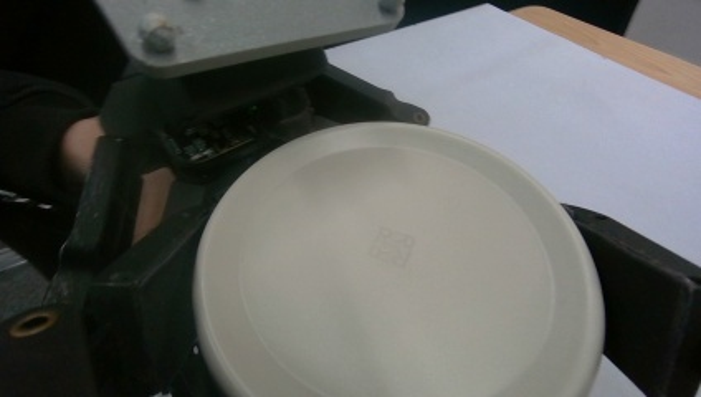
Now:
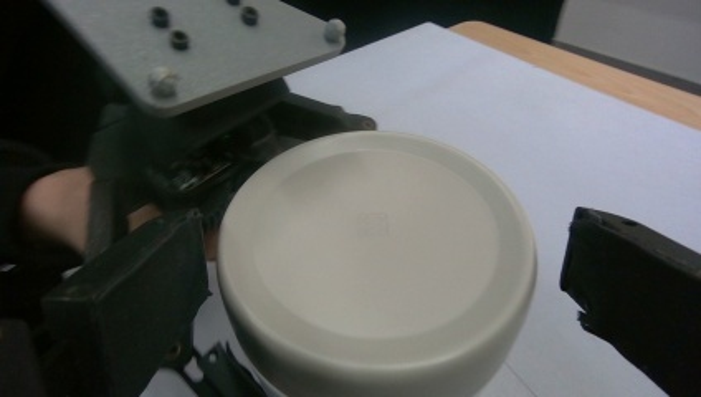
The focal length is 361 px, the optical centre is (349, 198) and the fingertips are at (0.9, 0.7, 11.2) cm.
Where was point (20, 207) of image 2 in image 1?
[61, 148]
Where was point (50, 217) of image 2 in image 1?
[84, 161]
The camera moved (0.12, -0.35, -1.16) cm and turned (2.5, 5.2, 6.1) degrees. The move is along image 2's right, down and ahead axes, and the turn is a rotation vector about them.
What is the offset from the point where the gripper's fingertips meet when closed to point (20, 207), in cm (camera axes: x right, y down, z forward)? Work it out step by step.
Match in image 1: (61, 148)
Lens distortion: small
With the camera's turn undone = (61, 148) rotated by (-2.5, -5.2, -6.1) degrees = (1, 196)
Shift in x = 1 - 20 = -19 px
Pixels from centre = 1 - 349 = -348 px
Depth = (focal length * move right - pixels from centre * move ahead) / shift = (361 * 0.12 - (-348) * (-1.16)) / (-19) = (43.32 - 403.68) / (-19) = -360.36 / (-19) = 19.0 cm
Right of the camera ≈ -17.5 cm
Down from the camera ≈ 0.5 cm
From the fingertips = (right, down, depth) - fingertips = (-17.5, 0.5, 19.0) - (0.9, 0.7, 11.2) = (-18.4, -0.2, 7.8) cm
Between the fingers? no
